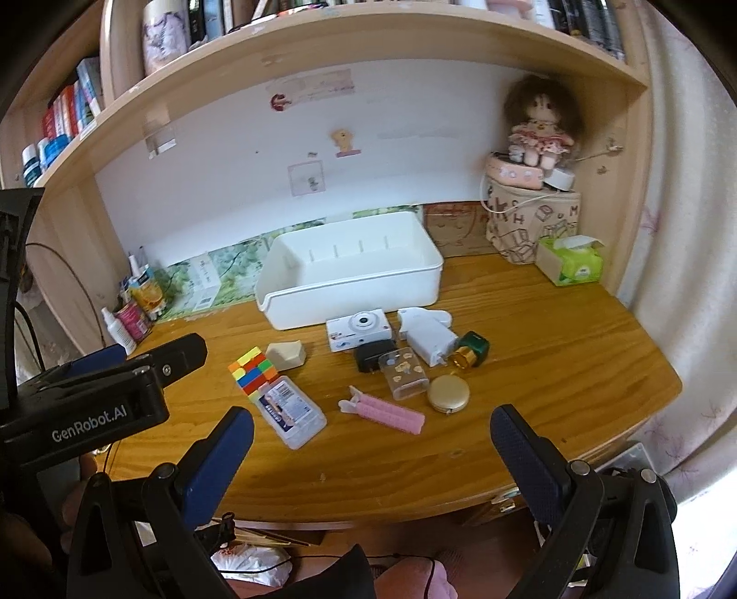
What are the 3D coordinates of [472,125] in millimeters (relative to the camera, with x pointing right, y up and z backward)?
(212, 430, -473)

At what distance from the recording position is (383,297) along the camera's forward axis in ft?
1.491

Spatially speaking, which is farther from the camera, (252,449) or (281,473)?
(252,449)

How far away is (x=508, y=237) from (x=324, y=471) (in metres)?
0.548

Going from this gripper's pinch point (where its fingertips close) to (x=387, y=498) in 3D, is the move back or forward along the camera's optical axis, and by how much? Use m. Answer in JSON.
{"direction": "forward", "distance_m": 0.135}

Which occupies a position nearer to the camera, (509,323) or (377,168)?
(509,323)

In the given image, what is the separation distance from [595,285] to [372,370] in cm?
50.8

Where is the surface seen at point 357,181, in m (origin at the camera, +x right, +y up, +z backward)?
(-0.035, 0.304, -0.546)

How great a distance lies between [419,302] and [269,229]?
37.9 centimetres

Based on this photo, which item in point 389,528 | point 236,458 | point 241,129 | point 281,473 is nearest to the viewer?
point 236,458

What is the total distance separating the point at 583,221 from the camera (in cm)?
46.9

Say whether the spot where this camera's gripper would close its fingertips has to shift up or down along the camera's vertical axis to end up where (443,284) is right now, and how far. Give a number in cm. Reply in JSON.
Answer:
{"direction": "up", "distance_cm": 11.6}

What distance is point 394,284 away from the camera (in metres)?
0.437

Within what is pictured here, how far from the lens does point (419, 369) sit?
0.355 meters

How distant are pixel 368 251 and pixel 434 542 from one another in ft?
3.127

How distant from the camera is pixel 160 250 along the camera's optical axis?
564 mm

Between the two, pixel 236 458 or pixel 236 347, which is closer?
pixel 236 458

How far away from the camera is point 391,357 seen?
0.373 metres

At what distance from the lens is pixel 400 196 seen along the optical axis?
0.576 metres

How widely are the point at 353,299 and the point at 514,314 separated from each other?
27.2cm

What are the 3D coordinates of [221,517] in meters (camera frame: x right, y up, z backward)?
(-0.182, -0.229, -0.247)

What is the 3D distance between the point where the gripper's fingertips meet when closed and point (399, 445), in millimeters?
210

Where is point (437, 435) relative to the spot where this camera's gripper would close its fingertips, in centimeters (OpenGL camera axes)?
(7.4, -9.2, -18.3)

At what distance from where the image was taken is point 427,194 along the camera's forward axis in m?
0.578

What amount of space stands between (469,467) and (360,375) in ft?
0.632

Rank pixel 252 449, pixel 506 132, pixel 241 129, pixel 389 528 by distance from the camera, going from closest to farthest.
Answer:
pixel 252 449 < pixel 241 129 < pixel 506 132 < pixel 389 528

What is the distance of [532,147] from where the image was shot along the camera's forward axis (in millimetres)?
420
